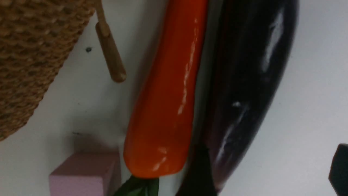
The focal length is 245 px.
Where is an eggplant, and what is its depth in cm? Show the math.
Pixel: (244, 81)
Endpoints: (209, 91), (269, 106)
Apparent size = √((269 - 209)² + (106 - 91)²) = 62 px
Real size ≈ 3.6 cm
Depth = focal length · real size / apparent size = 245 · 3.6 / 62 = 14.2 cm
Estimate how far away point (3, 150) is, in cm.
19.3
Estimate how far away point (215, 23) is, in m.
0.163
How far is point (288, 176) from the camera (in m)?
0.176
